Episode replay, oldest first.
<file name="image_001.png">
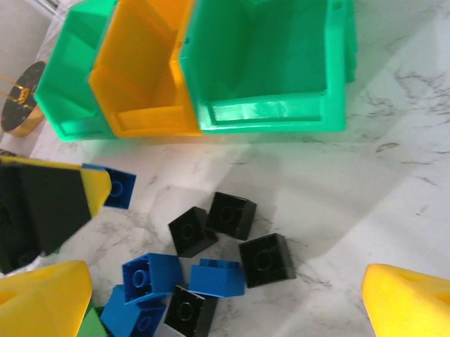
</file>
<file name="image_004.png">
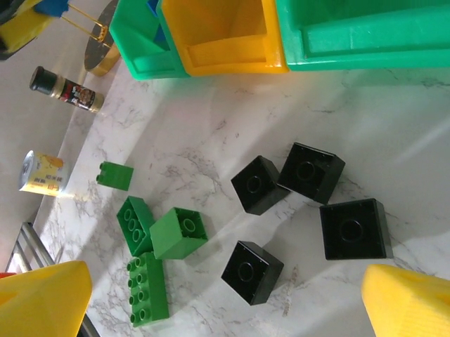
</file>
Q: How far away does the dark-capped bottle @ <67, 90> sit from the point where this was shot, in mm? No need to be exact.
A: 454
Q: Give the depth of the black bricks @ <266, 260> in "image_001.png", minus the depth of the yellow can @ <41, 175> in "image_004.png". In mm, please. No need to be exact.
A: -289
